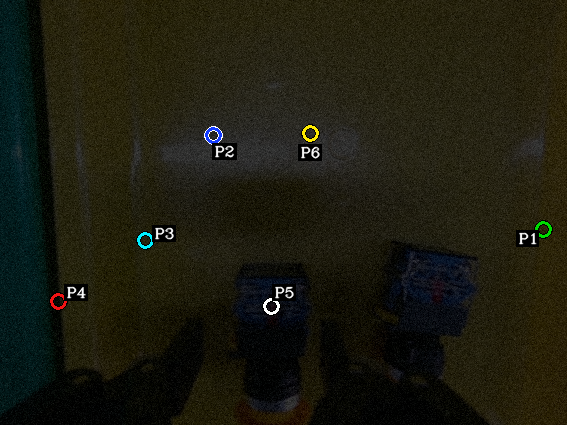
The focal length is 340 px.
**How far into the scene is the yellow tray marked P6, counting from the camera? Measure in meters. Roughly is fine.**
0.18m from the camera.

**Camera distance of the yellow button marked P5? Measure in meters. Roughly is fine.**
Maybe 0.16m.

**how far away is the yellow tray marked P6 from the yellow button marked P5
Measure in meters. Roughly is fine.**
About 0.09m apart.

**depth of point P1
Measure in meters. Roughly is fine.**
0.19m or so.

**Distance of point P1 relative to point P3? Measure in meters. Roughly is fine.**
~0.22m

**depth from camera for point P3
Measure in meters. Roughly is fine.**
Estimated at 0.18m.

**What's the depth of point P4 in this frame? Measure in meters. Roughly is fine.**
Point P4 sits about 0.16m away.

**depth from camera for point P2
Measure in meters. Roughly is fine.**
The depth is 0.18m.

